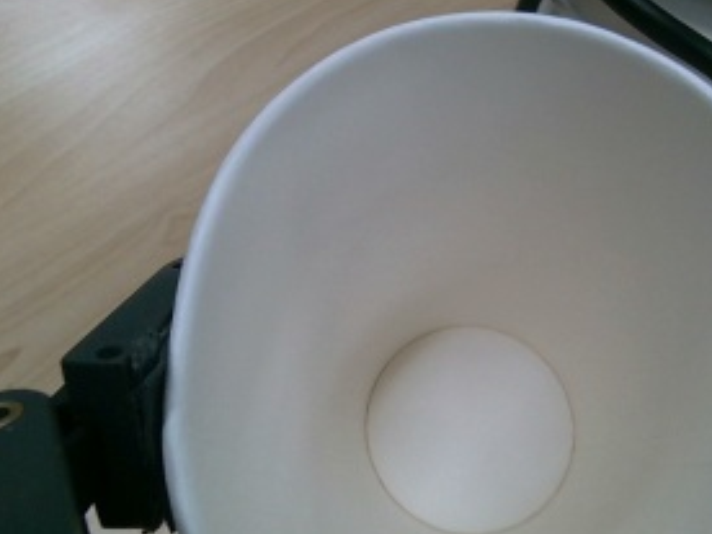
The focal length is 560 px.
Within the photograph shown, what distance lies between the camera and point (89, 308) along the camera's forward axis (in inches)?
8.59

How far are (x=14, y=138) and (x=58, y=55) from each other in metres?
0.052

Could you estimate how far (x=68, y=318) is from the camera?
21.5cm

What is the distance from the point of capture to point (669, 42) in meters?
0.125

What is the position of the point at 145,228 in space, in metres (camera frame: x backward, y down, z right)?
(-0.237, -0.016, -0.085)

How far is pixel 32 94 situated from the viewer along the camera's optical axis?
0.876ft

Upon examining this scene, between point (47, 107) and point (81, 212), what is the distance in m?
0.062

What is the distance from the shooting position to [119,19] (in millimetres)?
296

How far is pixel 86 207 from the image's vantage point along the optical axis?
0.786 ft

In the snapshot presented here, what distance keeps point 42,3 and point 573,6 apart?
0.885ft

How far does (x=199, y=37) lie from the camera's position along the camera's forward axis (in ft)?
0.967

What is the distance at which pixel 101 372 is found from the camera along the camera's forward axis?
67 mm

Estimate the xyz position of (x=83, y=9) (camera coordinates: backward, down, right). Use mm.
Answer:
(-297, -131, -137)

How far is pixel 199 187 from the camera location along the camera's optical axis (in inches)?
9.83

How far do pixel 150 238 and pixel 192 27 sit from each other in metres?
0.130

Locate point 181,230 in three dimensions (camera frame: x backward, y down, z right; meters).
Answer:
(-0.238, -0.015, -0.071)
